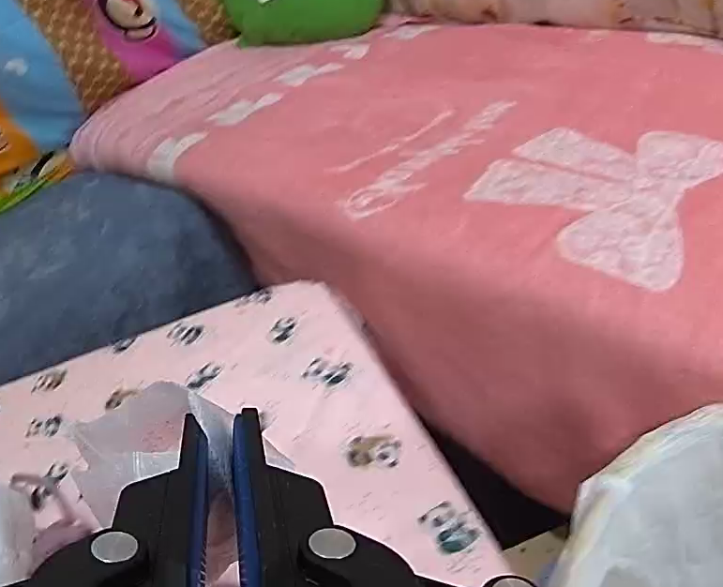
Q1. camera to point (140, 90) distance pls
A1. Along the camera's viewing axis, point (140, 90) is 39.4 inches out.

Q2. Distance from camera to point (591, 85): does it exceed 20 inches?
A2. Yes

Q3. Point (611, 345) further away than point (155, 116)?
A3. No

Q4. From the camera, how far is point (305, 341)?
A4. The depth of point (305, 341) is 18.5 inches.

